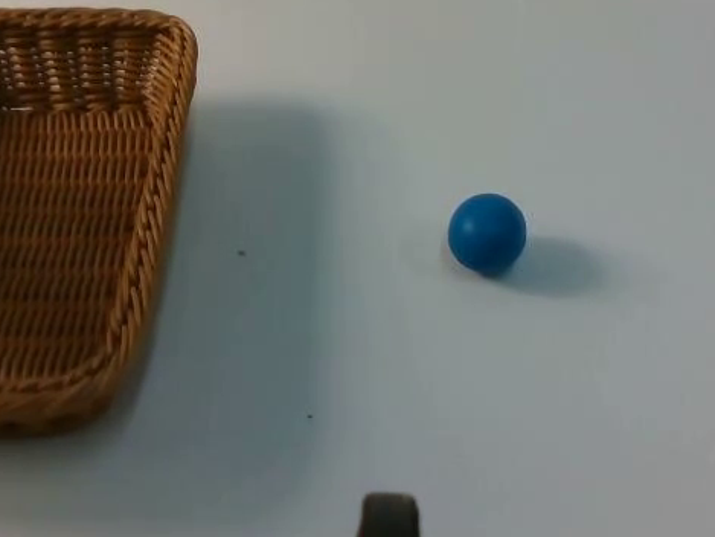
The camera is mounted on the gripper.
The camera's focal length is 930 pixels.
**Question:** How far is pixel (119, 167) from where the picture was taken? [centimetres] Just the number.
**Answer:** 57

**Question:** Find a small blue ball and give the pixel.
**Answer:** (488, 231)

